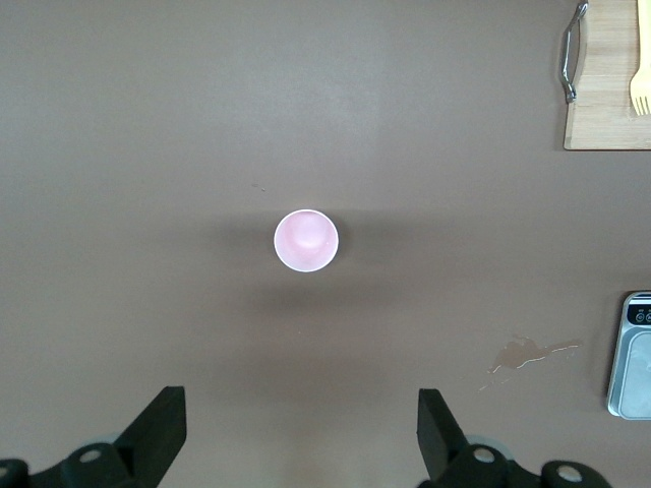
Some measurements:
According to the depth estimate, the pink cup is 54.7 cm from the camera.
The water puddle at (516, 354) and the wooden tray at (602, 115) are 35.5 cm apart.
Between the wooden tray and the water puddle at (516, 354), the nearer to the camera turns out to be the wooden tray.
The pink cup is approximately 8.5 cm in width.
